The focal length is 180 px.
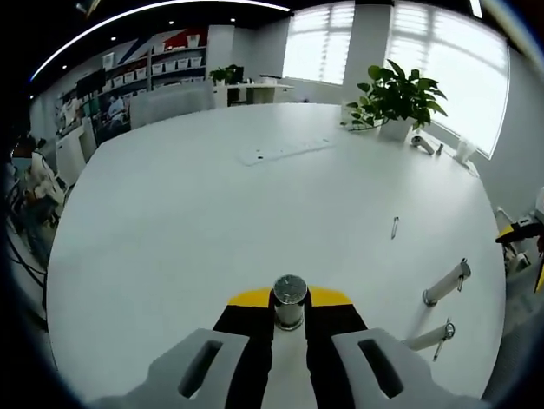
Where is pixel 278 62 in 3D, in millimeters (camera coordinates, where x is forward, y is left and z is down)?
(3219, -82, -3159)

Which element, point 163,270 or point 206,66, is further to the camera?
point 206,66

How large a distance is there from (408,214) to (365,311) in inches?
7.99

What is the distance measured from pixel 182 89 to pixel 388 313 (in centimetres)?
100.0

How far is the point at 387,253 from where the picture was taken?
0.19 metres

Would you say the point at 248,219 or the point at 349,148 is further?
the point at 349,148

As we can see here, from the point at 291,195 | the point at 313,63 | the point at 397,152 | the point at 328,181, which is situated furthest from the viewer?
the point at 313,63

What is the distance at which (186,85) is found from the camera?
66.7 cm

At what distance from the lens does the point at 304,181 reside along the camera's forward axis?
0.30 m

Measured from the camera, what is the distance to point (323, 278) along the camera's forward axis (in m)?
0.17

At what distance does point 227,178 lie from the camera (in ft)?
0.98

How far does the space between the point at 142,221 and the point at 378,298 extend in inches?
12.03

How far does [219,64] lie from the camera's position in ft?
11.74

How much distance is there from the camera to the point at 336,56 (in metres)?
2.19

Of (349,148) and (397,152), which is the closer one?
(349,148)

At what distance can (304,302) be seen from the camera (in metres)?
0.10

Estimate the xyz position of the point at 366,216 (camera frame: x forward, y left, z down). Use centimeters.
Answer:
(24.3, -13.8, 1.7)

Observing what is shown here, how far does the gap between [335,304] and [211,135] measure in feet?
1.60

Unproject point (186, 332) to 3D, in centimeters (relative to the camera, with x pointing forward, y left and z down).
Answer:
(11.8, 7.7, 10.9)

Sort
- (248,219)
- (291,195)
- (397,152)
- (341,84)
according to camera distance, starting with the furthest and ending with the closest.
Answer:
(341,84), (397,152), (291,195), (248,219)

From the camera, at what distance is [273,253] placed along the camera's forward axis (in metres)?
0.19

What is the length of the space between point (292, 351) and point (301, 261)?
0.307 ft

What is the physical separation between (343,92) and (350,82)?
0.23 m
